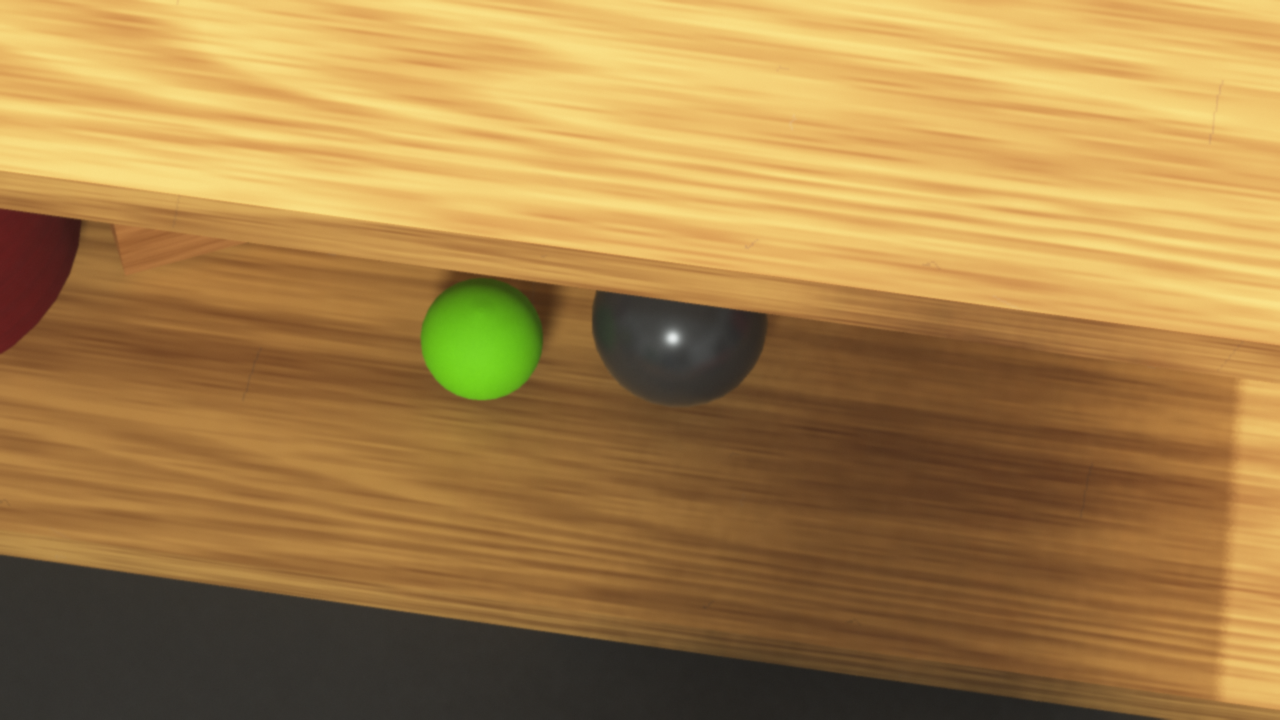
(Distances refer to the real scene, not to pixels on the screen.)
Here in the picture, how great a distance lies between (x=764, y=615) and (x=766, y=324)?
2.57 inches

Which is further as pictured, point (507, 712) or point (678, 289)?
point (507, 712)

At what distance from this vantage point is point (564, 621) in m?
0.77

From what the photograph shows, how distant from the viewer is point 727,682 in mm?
769

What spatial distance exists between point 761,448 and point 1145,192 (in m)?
0.18

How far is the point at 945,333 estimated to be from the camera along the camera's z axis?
623 millimetres

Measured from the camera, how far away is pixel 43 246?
0.77 metres

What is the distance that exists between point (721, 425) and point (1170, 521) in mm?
104

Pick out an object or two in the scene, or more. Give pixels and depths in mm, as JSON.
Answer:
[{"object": "ball", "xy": [481, 339], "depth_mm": 761}]

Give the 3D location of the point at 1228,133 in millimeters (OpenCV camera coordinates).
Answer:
(108, -42, 629)

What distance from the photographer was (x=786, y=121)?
2.059 ft

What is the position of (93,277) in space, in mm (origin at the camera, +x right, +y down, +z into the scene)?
(-127, -19, 795)

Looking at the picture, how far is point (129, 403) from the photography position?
2.561 ft

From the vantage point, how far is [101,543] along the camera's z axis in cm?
76.5

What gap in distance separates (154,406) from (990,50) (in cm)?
23.8

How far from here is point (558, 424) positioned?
2.564ft

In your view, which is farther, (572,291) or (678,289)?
(572,291)
